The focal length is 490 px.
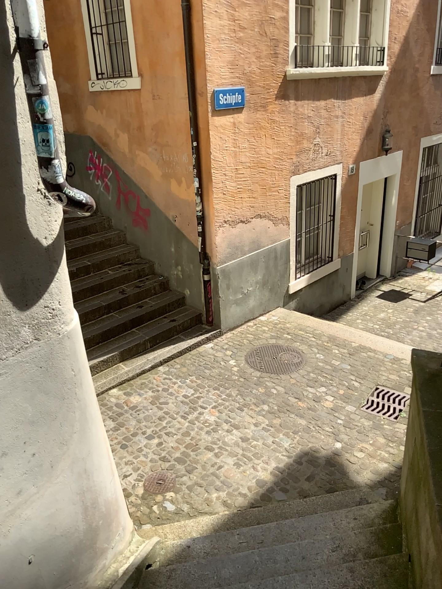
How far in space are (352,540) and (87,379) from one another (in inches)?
72.3

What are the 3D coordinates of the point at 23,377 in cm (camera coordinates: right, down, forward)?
(-76, 32, 187)

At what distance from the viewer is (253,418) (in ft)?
16.0

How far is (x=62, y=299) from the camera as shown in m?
2.01

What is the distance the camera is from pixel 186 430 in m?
4.66

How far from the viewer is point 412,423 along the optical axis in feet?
9.14

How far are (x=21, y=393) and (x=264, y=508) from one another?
228 centimetres

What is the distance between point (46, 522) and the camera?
209cm

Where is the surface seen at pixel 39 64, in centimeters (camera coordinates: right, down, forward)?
(-58, -73, 155)

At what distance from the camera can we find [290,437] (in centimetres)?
453

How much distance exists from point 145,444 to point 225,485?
92cm

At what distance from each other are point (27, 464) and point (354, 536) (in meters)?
1.99

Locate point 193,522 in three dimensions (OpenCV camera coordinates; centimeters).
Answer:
(-20, 161, 343)

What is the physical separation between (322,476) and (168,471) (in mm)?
1258

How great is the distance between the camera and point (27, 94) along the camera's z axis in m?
1.61

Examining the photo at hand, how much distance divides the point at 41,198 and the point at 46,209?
47 mm

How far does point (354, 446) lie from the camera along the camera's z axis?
4.36 meters

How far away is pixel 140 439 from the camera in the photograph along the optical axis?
450 cm
